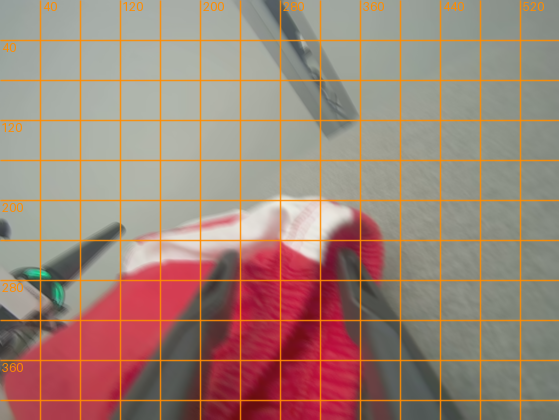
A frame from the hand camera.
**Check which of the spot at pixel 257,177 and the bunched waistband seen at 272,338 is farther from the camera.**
The spot at pixel 257,177

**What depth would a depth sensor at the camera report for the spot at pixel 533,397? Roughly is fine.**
6 cm

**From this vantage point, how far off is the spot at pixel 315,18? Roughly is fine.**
46 cm

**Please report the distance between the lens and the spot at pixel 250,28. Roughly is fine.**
47 cm

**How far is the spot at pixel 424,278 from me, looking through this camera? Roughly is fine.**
10 cm

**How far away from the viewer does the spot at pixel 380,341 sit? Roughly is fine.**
7 cm

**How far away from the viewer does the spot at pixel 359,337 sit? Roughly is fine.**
7 cm

